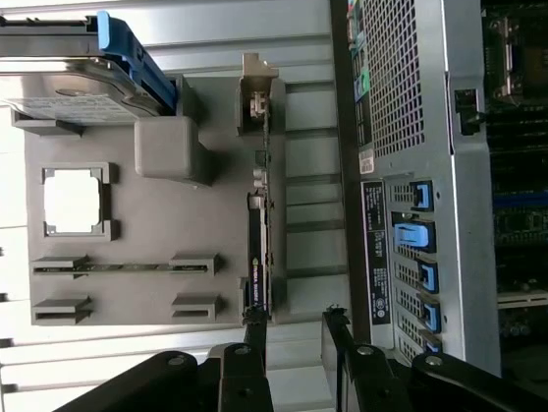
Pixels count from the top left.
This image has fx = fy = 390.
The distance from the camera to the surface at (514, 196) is 32 centimetres.
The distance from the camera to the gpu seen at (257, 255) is 25 centimetres.
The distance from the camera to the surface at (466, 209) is 17 centimetres.
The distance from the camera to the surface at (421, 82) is 19 centimetres.
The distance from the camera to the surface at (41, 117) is 28 centimetres.
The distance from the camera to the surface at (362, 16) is 28 centimetres.
